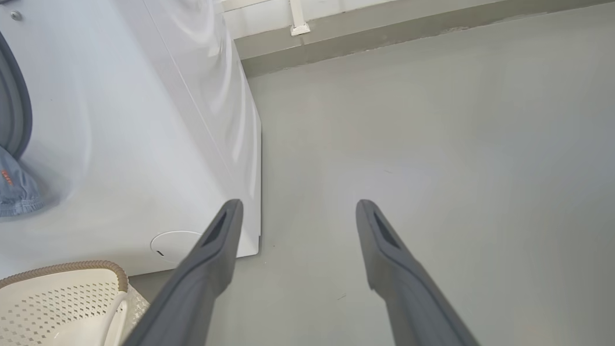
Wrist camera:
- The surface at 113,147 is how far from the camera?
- Around 282 mm.
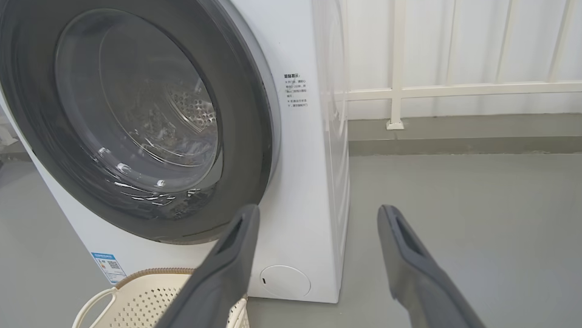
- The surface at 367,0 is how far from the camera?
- Around 988 mm.
